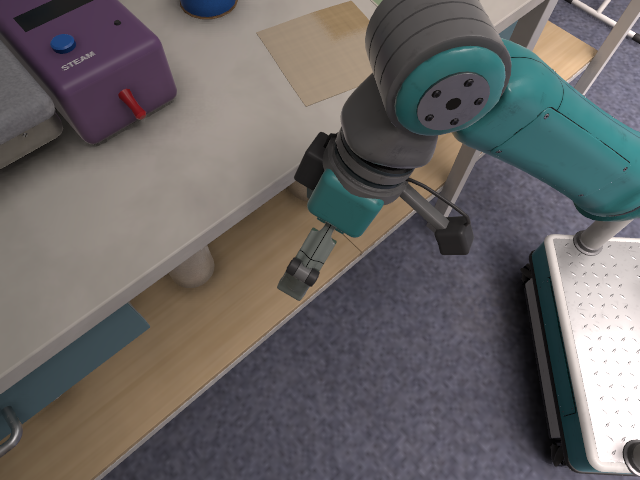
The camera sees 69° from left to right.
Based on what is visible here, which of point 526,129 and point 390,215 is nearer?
point 526,129

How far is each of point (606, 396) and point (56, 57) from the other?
47.86 inches

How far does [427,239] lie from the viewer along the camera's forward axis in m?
1.52

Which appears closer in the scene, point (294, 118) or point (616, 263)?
point (294, 118)

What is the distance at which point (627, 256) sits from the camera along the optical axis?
123.2 cm

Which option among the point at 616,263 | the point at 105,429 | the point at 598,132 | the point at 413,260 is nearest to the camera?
the point at 598,132

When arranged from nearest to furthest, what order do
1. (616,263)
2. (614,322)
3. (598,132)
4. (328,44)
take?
1. (598,132)
2. (328,44)
3. (614,322)
4. (616,263)

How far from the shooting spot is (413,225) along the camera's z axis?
5.053 feet

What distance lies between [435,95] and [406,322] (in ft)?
3.89

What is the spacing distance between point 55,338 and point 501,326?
123.9cm

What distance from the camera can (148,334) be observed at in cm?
110.0

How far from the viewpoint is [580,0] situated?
2098 millimetres

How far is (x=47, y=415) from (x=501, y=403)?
3.670ft

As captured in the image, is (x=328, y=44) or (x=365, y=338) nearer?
(x=328, y=44)

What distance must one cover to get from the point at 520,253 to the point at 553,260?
0.28 m

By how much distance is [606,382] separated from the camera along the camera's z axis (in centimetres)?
107.9

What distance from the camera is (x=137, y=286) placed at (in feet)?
1.56

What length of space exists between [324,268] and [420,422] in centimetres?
49.4

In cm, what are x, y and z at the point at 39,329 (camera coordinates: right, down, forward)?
(-26.3, 8.4, 44.1)

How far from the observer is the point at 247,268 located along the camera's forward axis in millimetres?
1184

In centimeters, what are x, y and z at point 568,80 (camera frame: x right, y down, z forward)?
(81.7, -52.4, 154.4)

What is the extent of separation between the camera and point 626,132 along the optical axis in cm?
38.1

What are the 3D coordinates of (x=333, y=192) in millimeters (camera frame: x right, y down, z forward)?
(10, -36, 354)
